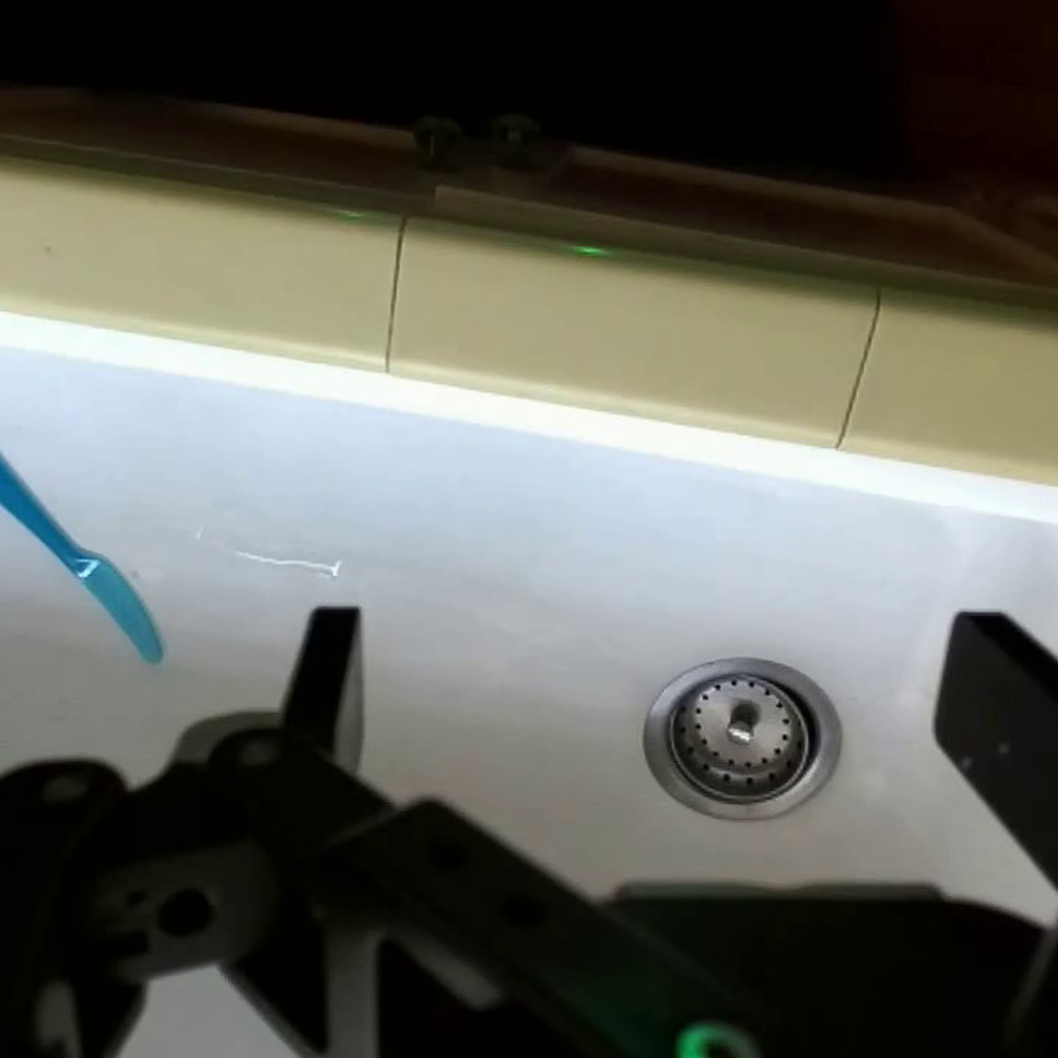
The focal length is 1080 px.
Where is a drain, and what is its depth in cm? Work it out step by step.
Pixel: (738, 722)
Edges: (644, 738), (839, 738)
Span in the image = 839 − 644 = 195 px
Actual span ≈ 11.1 cm
Depth = focal length × actual span / span in the image = 1080 × 11.1 / 195 = 61.5 cm
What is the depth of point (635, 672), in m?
0.622
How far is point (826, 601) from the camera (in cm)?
58.2
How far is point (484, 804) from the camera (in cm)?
67.5
